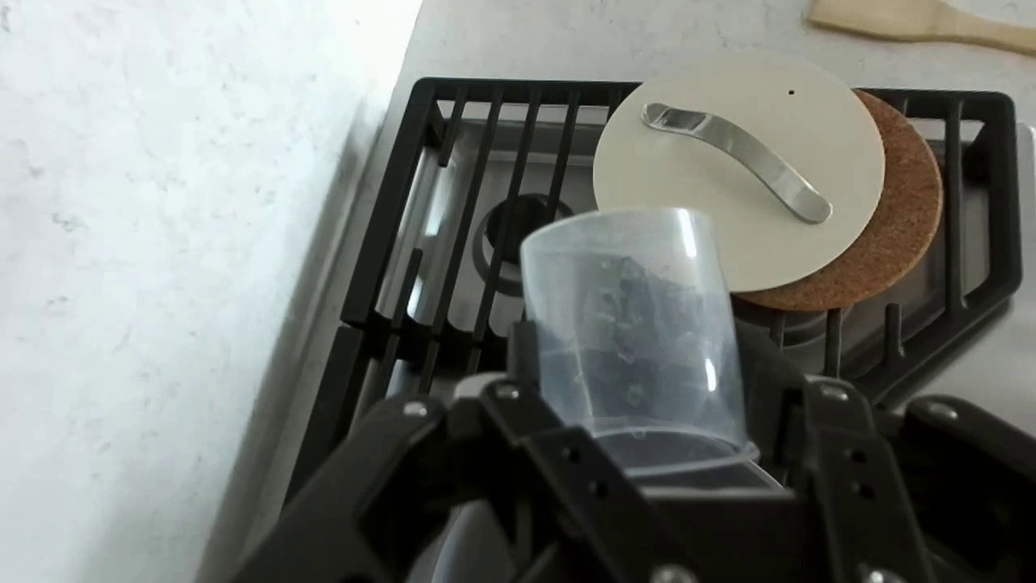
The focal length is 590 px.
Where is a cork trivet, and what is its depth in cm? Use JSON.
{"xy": [886, 249], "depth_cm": 39.6}
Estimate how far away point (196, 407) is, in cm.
43.2
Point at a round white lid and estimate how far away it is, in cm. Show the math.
Location: (764, 90)
Endpoints: (635, 90), (860, 232)
Apparent size = √((860 - 635)² + (232 - 90)²) = 266 px
Physical size ≈ 19.7 cm
Depth = focal length · physical size / apparent size = 590 · 19.7 / 266 = 43.7 cm
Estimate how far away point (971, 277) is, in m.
0.421
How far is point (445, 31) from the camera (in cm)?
63.1
